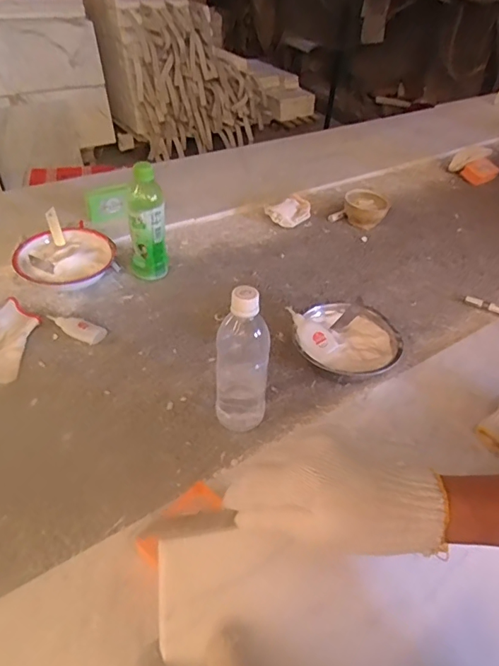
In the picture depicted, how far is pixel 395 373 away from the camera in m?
0.73

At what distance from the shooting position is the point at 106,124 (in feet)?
8.70

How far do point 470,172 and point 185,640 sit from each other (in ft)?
4.30

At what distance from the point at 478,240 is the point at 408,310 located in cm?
33.0

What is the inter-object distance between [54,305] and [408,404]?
57.7 cm

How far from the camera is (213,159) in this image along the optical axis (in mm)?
1205

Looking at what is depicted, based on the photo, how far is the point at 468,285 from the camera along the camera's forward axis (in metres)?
0.92

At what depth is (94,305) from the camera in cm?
79.7

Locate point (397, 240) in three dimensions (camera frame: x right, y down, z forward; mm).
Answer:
(318, -200, 1030)

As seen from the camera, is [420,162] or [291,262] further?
[420,162]

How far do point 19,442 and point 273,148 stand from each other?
3.363 ft

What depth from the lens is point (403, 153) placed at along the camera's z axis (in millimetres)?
1440

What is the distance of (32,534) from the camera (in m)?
0.51

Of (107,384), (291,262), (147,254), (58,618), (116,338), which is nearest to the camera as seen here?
(58,618)

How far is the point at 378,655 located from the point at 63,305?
25.69 inches

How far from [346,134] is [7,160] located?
181.7 cm

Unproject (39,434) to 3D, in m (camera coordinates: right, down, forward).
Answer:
(-0.265, 0.128, 0.605)

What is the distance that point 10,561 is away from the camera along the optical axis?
48.8cm

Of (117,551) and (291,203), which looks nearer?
(117,551)

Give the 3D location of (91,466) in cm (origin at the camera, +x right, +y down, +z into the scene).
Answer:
(-19.1, 16.1, 57.8)

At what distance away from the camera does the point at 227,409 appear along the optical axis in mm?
622

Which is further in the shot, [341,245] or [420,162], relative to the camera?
[420,162]

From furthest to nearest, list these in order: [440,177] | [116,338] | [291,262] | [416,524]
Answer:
[440,177] → [291,262] → [116,338] → [416,524]
